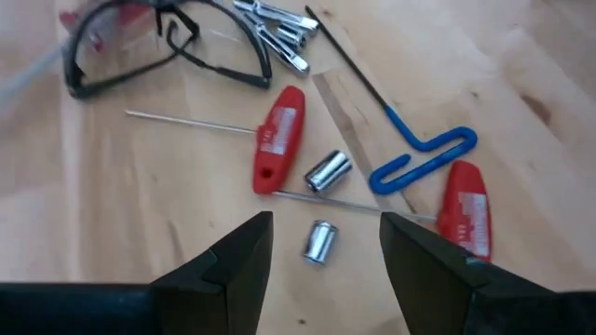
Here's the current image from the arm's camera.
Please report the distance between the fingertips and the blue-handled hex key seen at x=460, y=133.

I estimate 13.5cm.

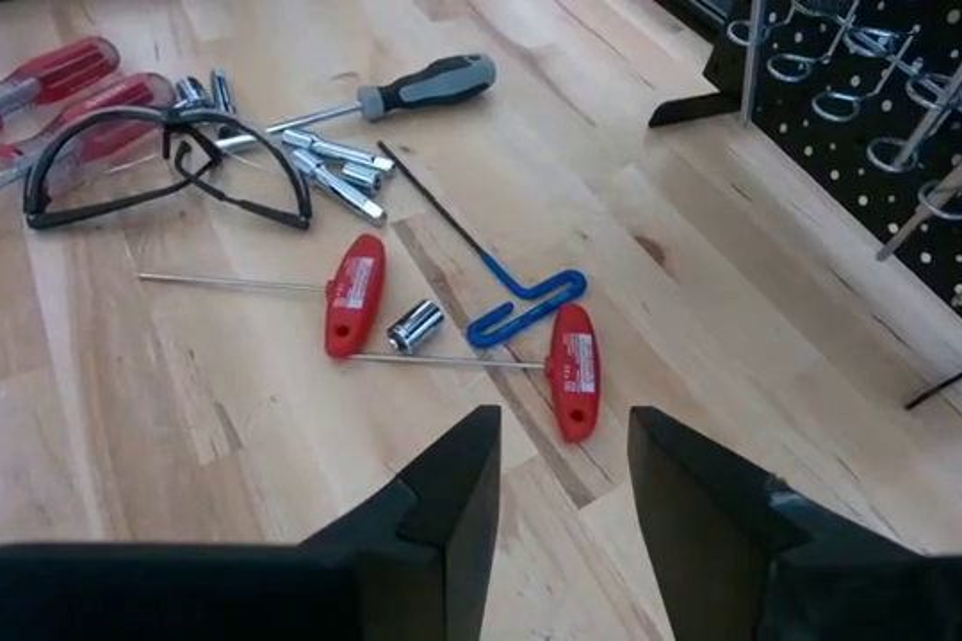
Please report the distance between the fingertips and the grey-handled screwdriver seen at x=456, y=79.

I estimate 35.0cm.

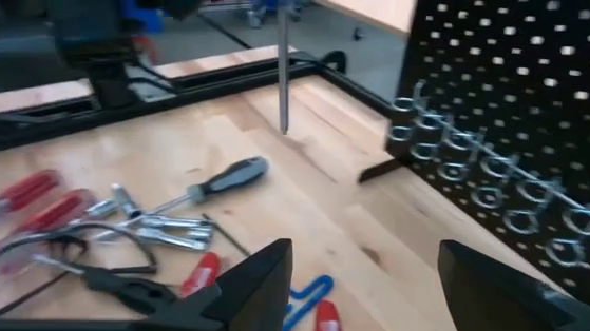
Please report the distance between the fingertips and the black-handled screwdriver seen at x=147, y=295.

I estimate 25.7cm.

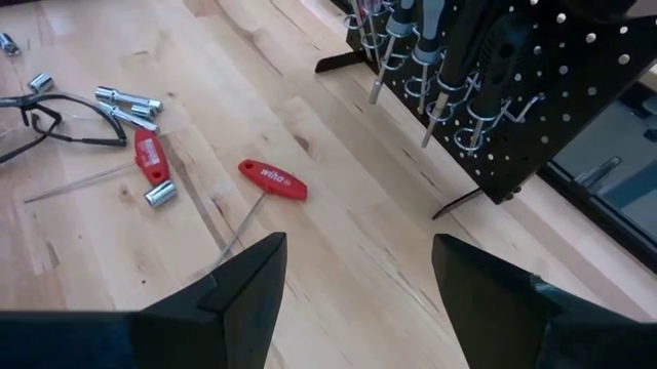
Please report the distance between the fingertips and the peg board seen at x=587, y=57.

I estimate 23.8cm.

